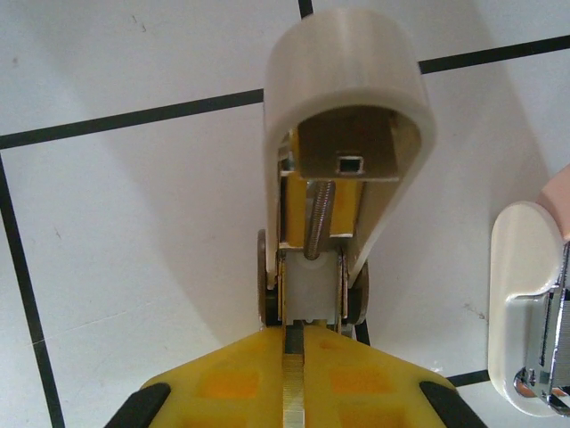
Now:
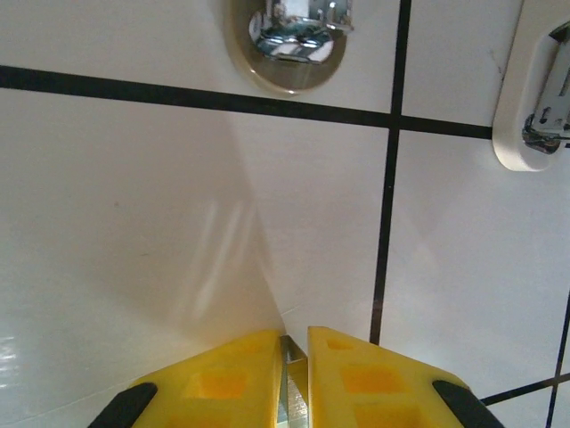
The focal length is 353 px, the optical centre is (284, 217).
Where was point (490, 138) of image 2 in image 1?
[490, 378]
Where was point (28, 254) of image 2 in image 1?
out of view
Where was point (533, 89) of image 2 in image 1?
[516, 345]
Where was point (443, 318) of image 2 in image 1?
out of view
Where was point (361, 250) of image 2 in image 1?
out of view
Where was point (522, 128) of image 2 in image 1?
[514, 382]
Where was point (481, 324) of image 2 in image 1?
out of view
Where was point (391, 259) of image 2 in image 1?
out of view
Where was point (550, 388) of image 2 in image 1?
out of view
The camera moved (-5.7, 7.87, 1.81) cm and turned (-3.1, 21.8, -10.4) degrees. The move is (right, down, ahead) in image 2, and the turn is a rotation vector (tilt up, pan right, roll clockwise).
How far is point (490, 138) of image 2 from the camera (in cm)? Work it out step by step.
Same point in image 1: (490, 378)
Lens distortion: small
Without the rotation = (490, 378) rotated by (3.1, -21.8, 10.4) degrees = (309, 357)
Parallax in y = 357 - 138 = 219 px
Pixels from centre = 357 - 217 = 140 px
Depth = (focal length × move down - pixels from centre × move ahead) / parallax = (353 × 7.87 - 140 × 1.81) / 219 = (2778.11 - 253.4) / 219 = 2524.71 / 219 = 11.5 cm
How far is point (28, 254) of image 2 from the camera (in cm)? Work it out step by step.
Same point in image 1: out of view, so can't triangulate
Estimated depth ≈ 7.0 cm
